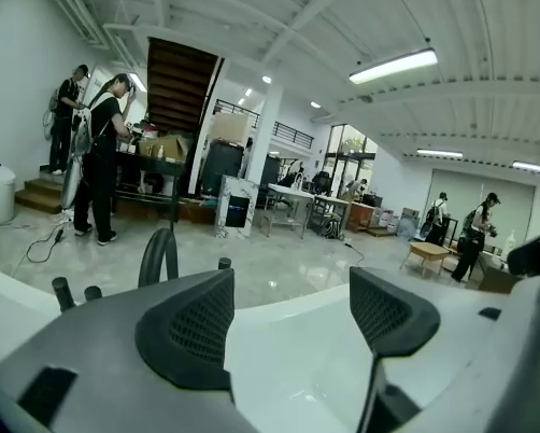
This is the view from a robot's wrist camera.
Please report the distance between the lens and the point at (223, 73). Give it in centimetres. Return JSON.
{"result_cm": 208.2}
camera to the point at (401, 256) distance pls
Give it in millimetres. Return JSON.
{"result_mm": 2691}
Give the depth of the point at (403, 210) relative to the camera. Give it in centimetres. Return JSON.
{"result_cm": 451.9}
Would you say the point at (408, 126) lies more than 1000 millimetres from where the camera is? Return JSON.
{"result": true}
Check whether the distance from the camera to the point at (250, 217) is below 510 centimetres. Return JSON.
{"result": true}
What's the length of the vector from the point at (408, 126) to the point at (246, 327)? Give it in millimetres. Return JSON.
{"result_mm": 4537}
